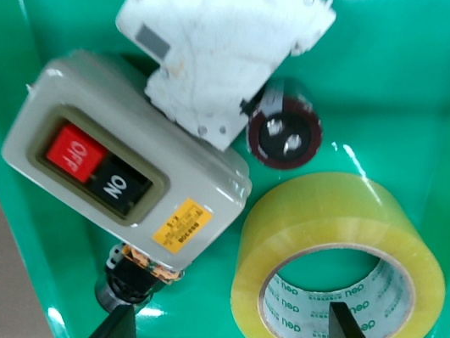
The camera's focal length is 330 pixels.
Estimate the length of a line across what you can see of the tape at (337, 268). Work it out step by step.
Actual size ≈ 9.9 cm
Edges: (232, 298), (423, 242)
Size in the image = sqrt((423 - 232)^2 + (298 - 242)^2) = 199 px
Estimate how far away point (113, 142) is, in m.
0.13
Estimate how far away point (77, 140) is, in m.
0.13
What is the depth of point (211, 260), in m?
0.22
